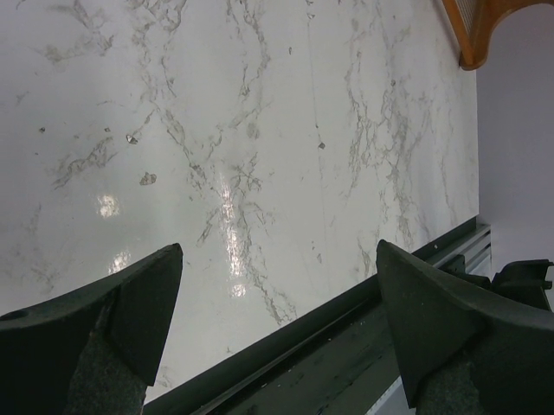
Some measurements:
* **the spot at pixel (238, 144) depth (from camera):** 10.1 in.
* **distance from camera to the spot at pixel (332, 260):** 13.5 in.
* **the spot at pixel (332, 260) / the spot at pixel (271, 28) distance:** 8.7 in.
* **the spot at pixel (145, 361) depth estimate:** 4.3 in.
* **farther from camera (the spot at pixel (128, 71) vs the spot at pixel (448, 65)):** The spot at pixel (448, 65).
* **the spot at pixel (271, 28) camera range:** 10.8 in.
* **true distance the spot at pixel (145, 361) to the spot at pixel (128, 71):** 6.4 in.
